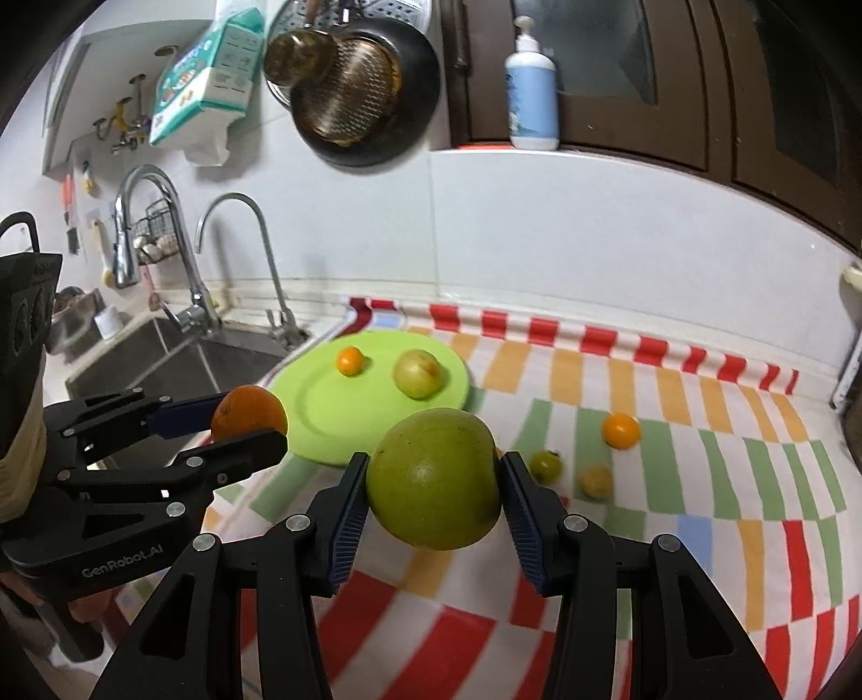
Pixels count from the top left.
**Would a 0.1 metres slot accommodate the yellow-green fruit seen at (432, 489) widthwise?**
Yes.

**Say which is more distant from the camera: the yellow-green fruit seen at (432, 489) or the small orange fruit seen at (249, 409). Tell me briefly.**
I'd go with the small orange fruit.

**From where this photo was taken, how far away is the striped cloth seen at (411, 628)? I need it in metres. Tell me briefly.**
Looks like 0.165 metres.

